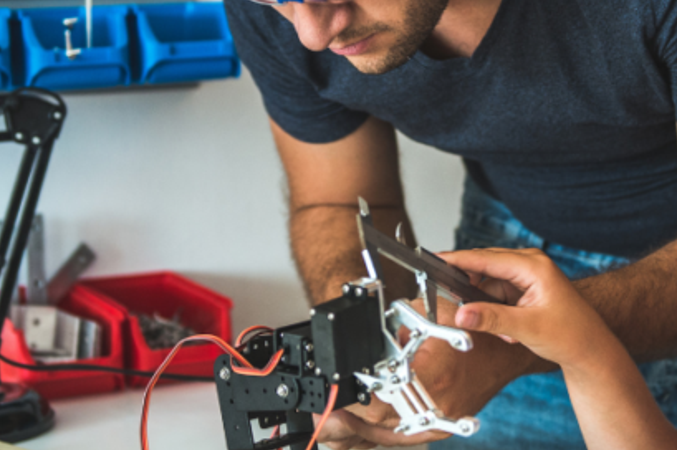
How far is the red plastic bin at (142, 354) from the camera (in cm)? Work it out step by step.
Opposite edges: (78, 283), (233, 336)
Real size ~ 29.4 cm
Size in the image = sqrt((233 - 78)**2 + (336 - 283)**2) = 164 px
Focal length ~ 1180 px
Distance = focal length * real size / size in the image = 1180 * 29.4 / 164 = 211.5 cm
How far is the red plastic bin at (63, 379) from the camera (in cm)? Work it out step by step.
Opposite edges: (0, 344), (123, 344)
Real size ~ 19.9 cm
Size in the image = 123 - 0 = 123 px
Distance = focal length * real size / size in the image = 1180 * 19.9 / 123 = 190.9 cm
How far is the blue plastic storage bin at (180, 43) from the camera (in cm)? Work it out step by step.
Opposite edges: (137, 43), (234, 43)
Real size ~ 16.4 cm
Size in the image = 234 - 137 = 97 px
Distance = focal length * real size / size in the image = 1180 * 16.4 / 97 = 199.5 cm
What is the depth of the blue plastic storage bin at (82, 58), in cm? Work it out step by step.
Opposite edges: (21, 46), (129, 46)
Real size ~ 17.6 cm
Size in the image = 129 - 21 = 108 px
Distance = focal length * real size / size in the image = 1180 * 17.6 / 108 = 192.3 cm
